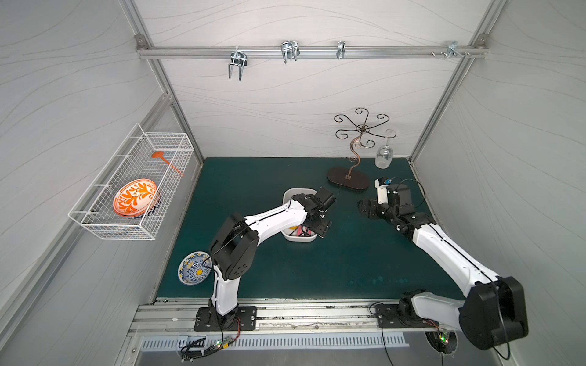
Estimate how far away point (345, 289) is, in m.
0.81
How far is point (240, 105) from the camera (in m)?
1.02
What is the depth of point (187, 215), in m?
1.00
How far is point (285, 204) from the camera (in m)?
0.61
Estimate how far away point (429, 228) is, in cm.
55.7
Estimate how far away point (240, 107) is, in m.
1.03
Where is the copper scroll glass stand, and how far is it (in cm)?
(340, 176), 113.6 cm
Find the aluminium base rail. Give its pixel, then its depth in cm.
(392, 312), 75.2 cm
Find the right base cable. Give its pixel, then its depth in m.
(379, 302), 0.752 m
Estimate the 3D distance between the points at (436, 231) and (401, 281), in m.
0.38
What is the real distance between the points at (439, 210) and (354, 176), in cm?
42.8
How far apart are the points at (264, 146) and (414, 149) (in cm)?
82.4
